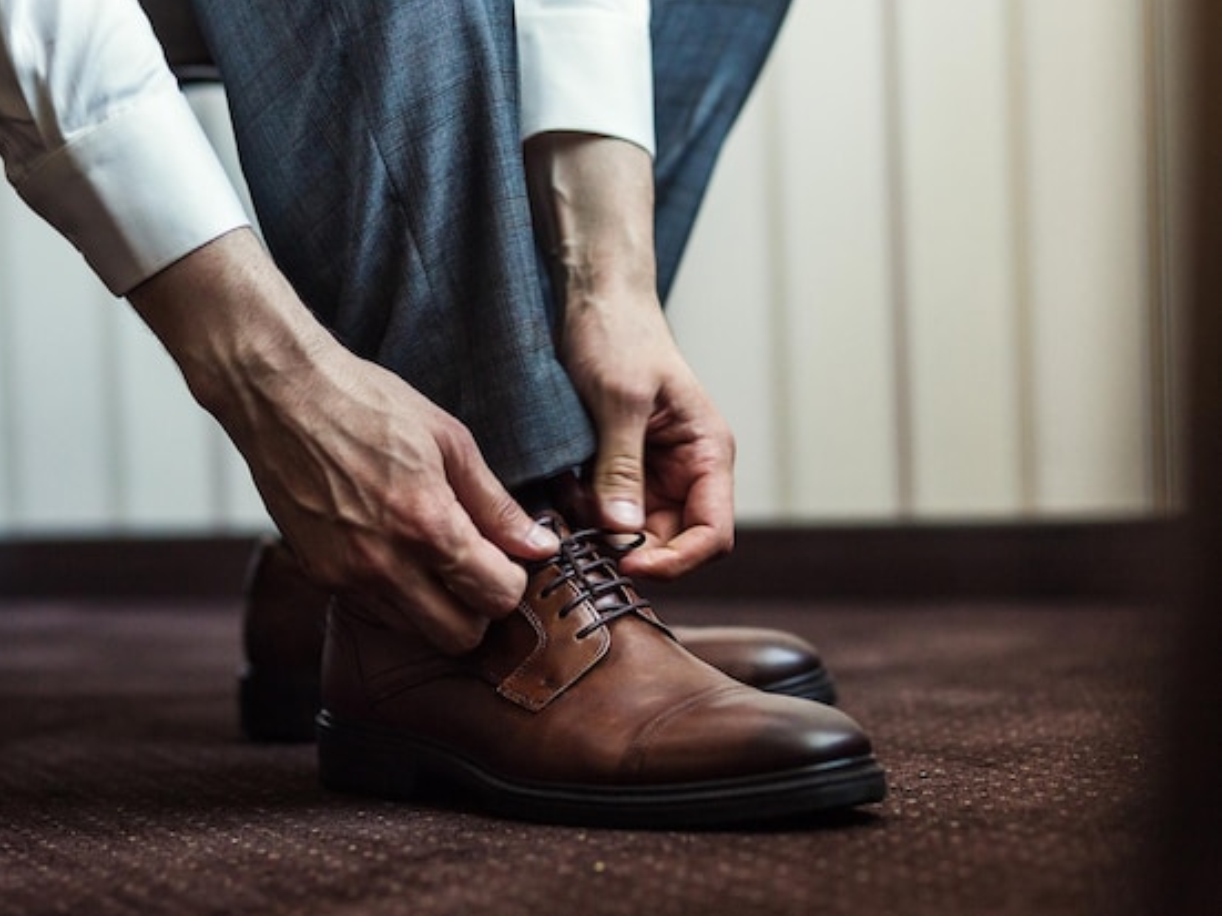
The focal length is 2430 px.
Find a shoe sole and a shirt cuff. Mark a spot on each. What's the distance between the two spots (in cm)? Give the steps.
Shoe sole: at (302, 701), depth ≈ 130.8 cm
Shirt cuff: at (136, 191), depth ≈ 104.4 cm
Offset in the image plane ≈ 25.1 cm
Depth offset = 130.8 - 104.4 = 26.4 cm
Straight-line distance = sqrt(offset in the image plane^2 + depth offset^2) = sqrt(25.1^2 + 26.4^2) = 36.4 cm
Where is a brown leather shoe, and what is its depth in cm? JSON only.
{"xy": [302, 637], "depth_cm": 130.1}
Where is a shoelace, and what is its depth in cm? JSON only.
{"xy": [595, 575], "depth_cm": 106.3}
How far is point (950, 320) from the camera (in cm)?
205.5
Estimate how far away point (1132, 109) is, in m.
1.971
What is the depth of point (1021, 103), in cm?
202.3
